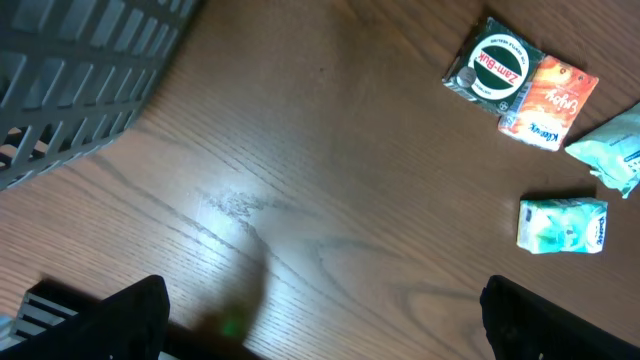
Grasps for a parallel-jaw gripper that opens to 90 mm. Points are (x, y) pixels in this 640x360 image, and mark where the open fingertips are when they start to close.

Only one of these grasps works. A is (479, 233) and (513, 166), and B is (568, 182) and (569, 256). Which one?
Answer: B

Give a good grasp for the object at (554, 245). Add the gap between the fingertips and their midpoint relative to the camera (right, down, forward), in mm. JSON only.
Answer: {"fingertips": [[542, 256], [549, 185]], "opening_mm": 79, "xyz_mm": [236, 43, 339]}

